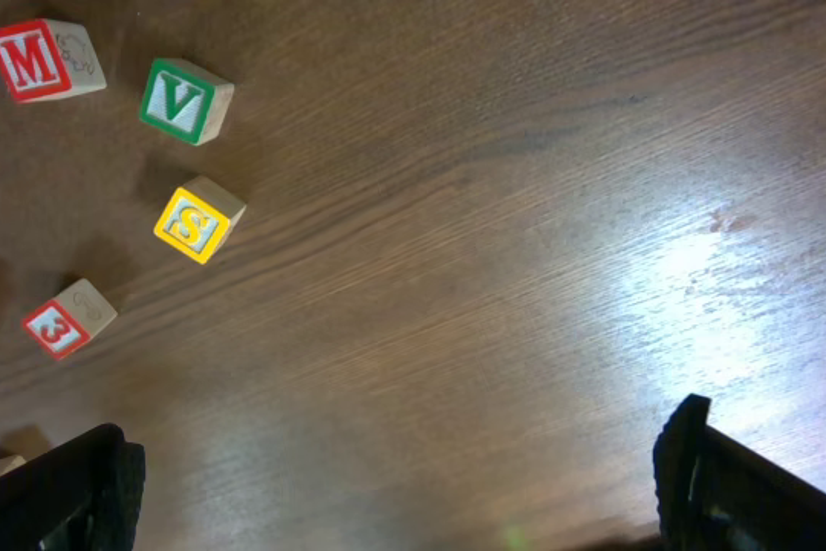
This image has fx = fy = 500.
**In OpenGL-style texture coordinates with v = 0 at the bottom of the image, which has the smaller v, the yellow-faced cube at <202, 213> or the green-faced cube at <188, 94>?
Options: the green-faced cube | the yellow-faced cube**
the yellow-faced cube

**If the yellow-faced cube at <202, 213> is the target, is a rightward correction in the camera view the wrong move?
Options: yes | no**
yes

